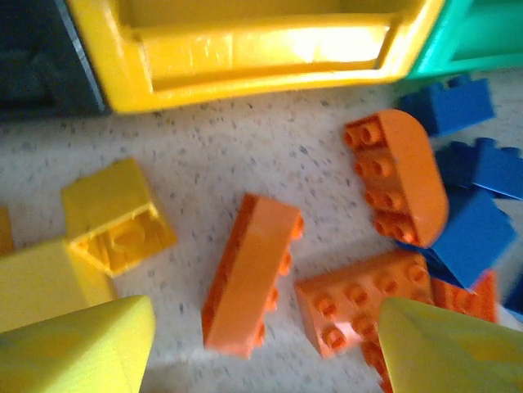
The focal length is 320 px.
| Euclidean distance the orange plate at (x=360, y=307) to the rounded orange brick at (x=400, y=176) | 6 cm |
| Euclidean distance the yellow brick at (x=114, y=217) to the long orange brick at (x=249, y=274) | 5 cm |
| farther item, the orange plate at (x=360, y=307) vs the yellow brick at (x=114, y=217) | the orange plate |
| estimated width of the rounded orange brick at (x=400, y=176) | 3 cm |
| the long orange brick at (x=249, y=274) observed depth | 13 cm |
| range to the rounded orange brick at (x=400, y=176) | 14 cm |
